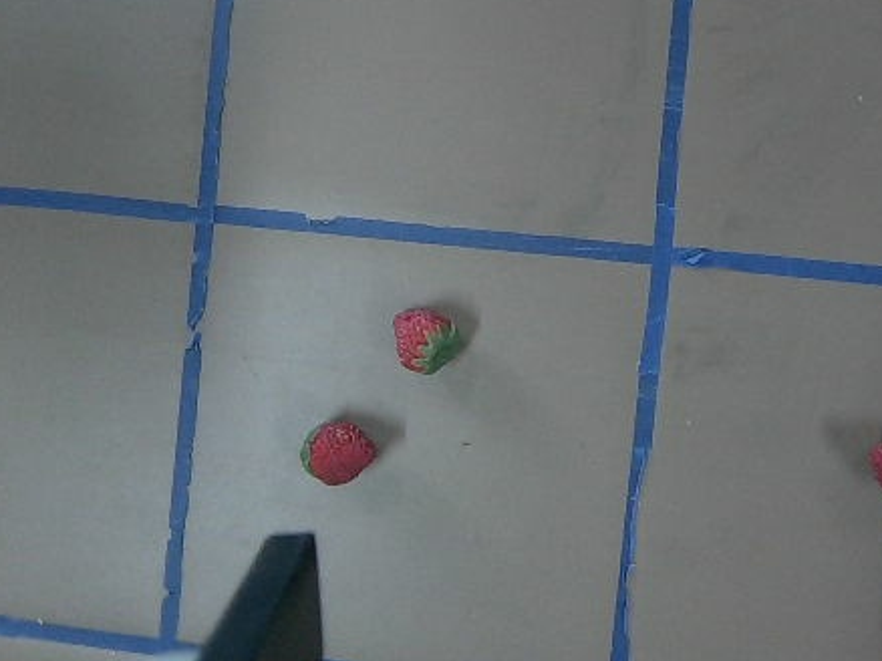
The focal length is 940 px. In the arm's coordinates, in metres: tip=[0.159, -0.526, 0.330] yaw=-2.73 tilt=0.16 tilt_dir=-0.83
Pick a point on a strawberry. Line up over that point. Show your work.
Strawberry: at (427, 337)
Spot straight below the gripper: (592, 355)
Gap right in the image ≈ -0.083 m
Gap up in the image ≈ 0.013 m
Image right, in the arm's axes = (cos(yaw), sin(yaw)) = (cos(-2.73), sin(-2.73)) = (-0.916, -0.400)
Image up, in the arm's axes = (-sin(yaw), cos(yaw)) = (0.400, -0.916)
Move = gap right × image right + gap up × image up = -0.083 × (-0.916, -0.400) + 0.013 × (0.400, -0.916) = (0.081, 0.021) m
Goal = tip + move = (0.159, -0.526) + (0.081, 0.021) = (0.240, -0.505) m
Distance to move = √(0.081² + 0.021²) = 0.084 m
Lined up already (within 0.02 m)? 0.084 ≥ 0.02, so no
